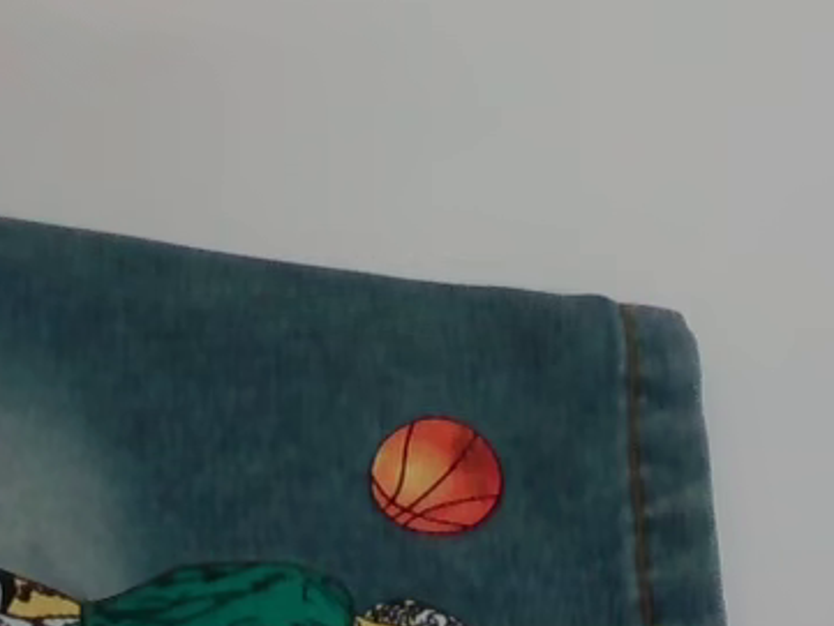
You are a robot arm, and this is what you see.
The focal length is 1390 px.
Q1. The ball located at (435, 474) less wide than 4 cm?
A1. Yes

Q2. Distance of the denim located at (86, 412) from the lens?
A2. Approx. 28.9 cm

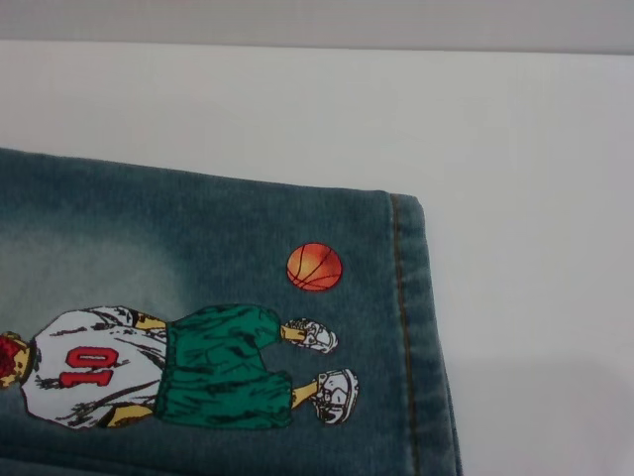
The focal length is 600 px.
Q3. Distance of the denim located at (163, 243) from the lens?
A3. Approx. 29.5 cm

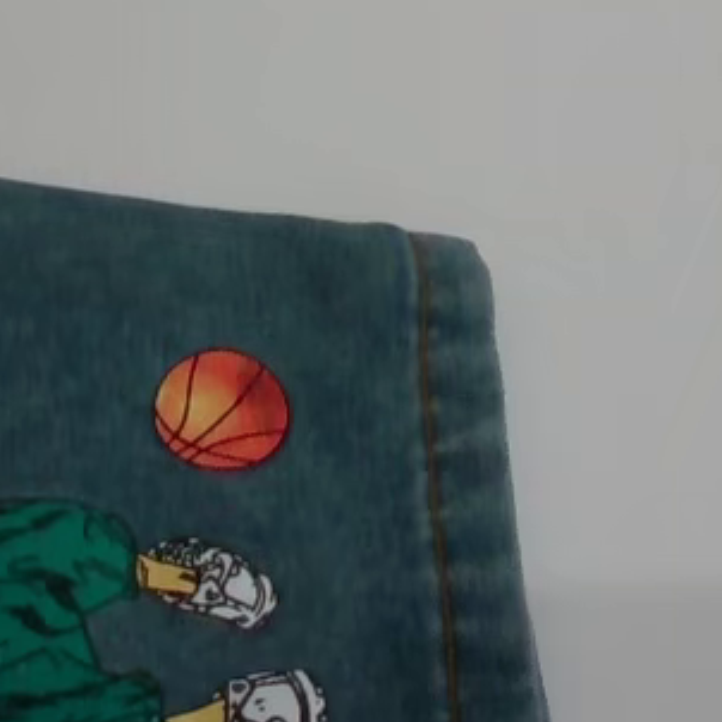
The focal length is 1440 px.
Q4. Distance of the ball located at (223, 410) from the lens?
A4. Approx. 28.8 cm

